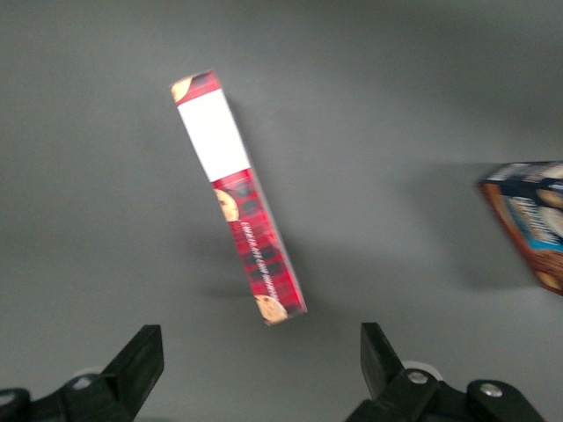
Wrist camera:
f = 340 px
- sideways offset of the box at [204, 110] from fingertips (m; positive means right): -0.056
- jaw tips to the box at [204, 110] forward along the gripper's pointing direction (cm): 15.5
